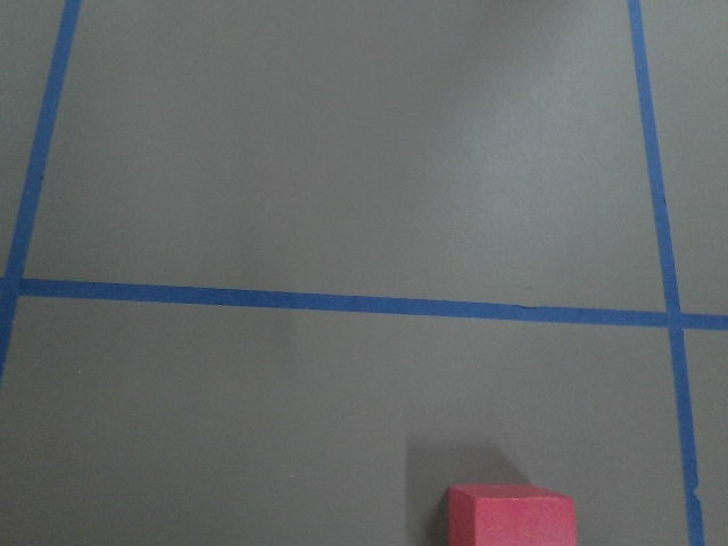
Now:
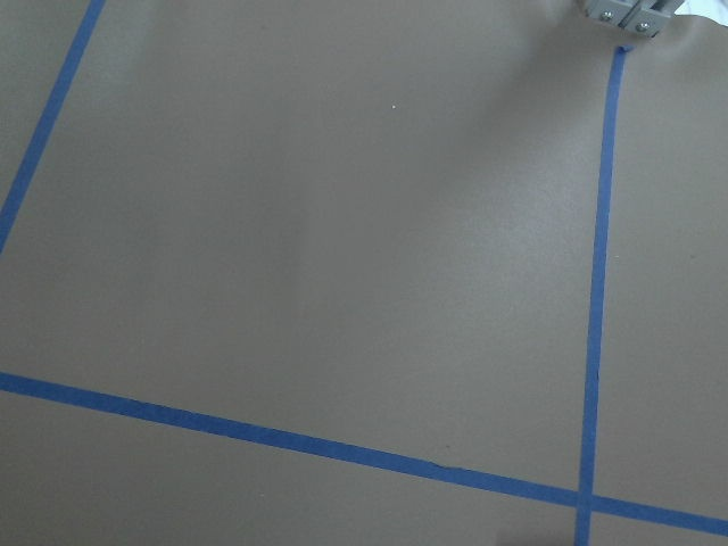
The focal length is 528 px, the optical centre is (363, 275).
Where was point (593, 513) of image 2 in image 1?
[685, 330]
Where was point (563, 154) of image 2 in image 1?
out of view
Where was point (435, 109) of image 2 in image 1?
out of view
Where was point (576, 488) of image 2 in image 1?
[664, 310]
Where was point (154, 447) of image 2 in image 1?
[237, 330]
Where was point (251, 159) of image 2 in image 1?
[277, 39]
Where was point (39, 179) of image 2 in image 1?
[64, 87]
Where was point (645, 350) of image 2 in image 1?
[705, 169]
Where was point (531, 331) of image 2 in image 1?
[591, 166]
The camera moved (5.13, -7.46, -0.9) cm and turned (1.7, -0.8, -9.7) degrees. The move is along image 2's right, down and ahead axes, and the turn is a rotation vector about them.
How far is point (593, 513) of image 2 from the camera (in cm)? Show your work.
Match in image 1: (685, 330)
Lens distortion: small
With the camera's turn undone = (685, 330) rotated by (-1.7, 0.8, 9.7) degrees = (681, 401)
Shift in y = 401 − 513 = -112 px
Pixels from centre = 401 − 275 = 126 px
Depth = (focal length × move down − pixels from centre × move ahead) / shift = (528 × (-7.46) − 126 × (-0.9)) / (-112) = (-3938.88 − (-113.4)) / (-112) = -3825.48 / (-112) = 34.2 cm
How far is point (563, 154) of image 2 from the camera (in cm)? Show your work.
Match in image 1: out of view, so can't triangulate
Estimated depth ≈ 40.1 cm
